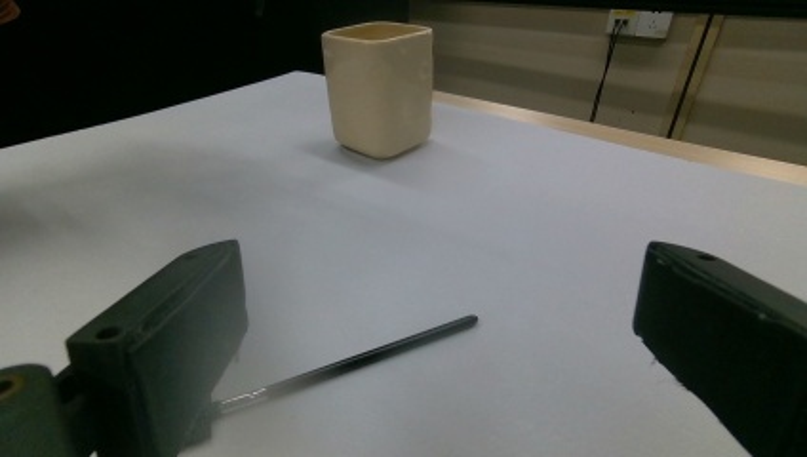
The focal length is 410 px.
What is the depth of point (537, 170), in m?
0.374
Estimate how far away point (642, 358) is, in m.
0.205
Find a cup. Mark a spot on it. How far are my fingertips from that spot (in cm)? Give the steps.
Where the fingertips would meet: pixel (435, 259), depth ≈ 11.2 cm
Cup: pixel (377, 90), depth ≈ 35.6 cm
Ahead = object depth − fingertip depth = 35.6 − 11.2 = 24.4 cm
Right of the fingertips ≈ -3.0 cm
Down from the fingertips ≈ -12.8 cm
Distance = √(ahead² + right² + down²) = √(24.4² + (-3.0)² + (-12.8)²) = 27.7 cm
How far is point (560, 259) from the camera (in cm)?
27.0
